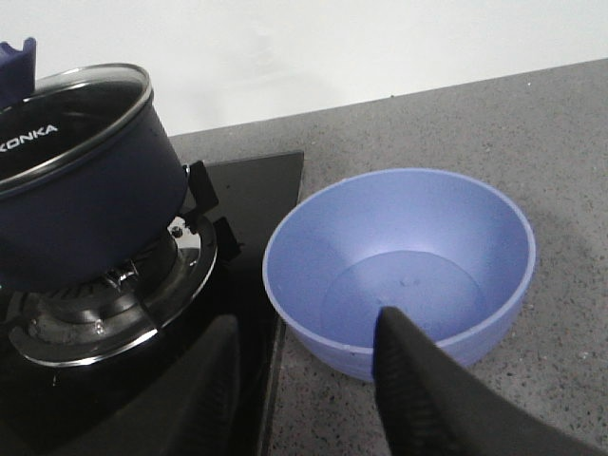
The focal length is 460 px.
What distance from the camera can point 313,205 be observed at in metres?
0.312

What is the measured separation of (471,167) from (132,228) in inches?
11.38

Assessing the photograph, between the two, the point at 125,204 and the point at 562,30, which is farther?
the point at 562,30

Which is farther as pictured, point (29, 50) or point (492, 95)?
point (492, 95)

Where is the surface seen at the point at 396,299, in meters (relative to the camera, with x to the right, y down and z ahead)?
(0.059, 0.055, 0.312)

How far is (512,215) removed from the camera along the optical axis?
0.257 m

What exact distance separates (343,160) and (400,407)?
15.65 inches

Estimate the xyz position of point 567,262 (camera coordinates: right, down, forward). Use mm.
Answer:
(173, 30, 313)

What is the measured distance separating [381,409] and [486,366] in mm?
185

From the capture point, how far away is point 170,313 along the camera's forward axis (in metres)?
0.345

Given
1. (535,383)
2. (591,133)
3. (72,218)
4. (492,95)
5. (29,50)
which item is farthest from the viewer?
(492,95)

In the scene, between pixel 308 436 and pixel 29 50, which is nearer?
pixel 308 436

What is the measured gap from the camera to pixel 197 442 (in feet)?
0.248

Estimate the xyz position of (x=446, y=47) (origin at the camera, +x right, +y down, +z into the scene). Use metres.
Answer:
(0.158, -0.196, 0.535)

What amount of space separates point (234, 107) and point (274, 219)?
0.230m

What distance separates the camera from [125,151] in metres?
0.288

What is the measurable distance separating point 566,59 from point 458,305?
398 millimetres

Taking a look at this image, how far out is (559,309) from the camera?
0.943 feet

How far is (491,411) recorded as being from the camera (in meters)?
0.070

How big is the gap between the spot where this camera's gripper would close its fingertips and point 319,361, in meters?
0.189

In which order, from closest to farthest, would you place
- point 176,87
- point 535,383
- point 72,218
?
point 535,383, point 72,218, point 176,87

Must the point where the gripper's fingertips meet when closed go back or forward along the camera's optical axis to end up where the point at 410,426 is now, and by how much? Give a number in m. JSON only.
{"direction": "back", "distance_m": 0.032}

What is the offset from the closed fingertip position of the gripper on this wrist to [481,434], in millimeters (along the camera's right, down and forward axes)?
(23, -2, -53)

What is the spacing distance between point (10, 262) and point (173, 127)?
35.7cm

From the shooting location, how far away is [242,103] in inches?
23.10

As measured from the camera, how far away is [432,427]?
0.073 meters

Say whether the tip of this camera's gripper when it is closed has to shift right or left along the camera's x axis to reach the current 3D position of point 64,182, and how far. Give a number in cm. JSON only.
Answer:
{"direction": "left", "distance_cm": 13.8}
